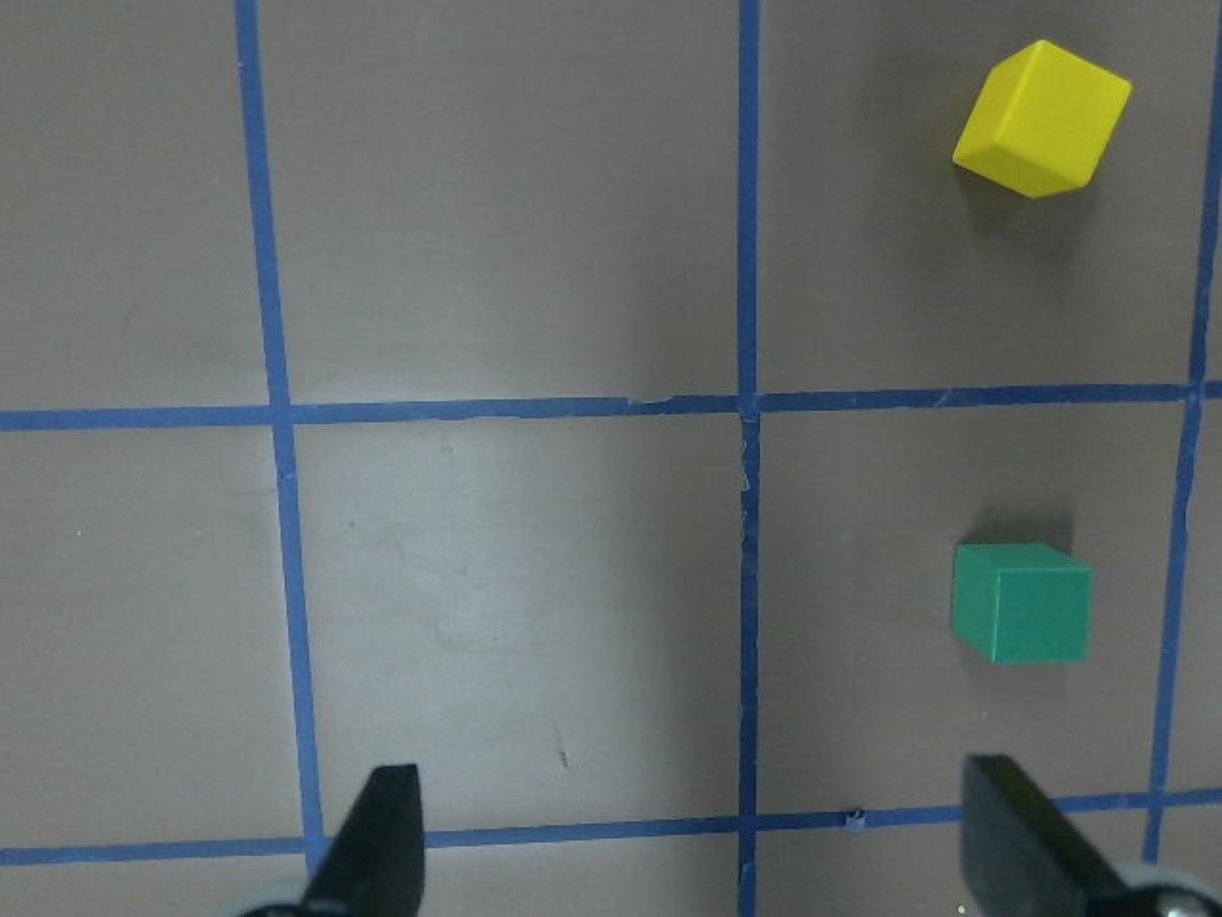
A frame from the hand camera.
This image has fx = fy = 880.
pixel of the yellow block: [1041, 119]
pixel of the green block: [1022, 602]
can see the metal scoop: nope
